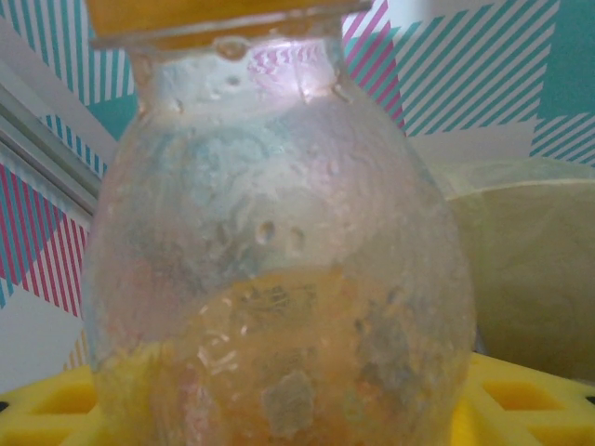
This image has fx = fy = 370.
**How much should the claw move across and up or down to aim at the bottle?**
Left by 3 mm / up by 39 mm

